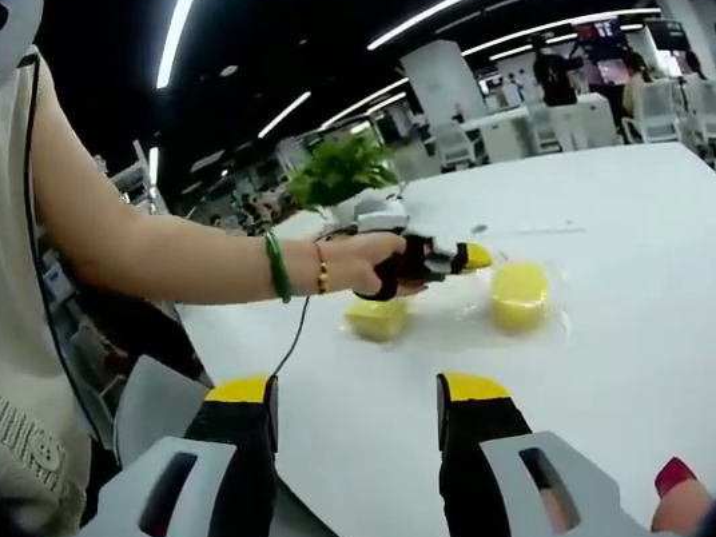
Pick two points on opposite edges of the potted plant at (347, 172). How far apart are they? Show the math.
True size: about 32.2 cm
Edges: (305, 207), (378, 147)
Apparent size = sqrt((378 - 305)^2 + (207 - 147)^2) = 94 px
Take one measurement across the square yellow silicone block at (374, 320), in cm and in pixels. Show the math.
True size: about 9.8 cm
Edges: (346, 320), (406, 320)
Apparent size = 406 - 346 = 60 px
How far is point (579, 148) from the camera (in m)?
1.95
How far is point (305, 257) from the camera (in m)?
0.27
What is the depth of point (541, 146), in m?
2.40
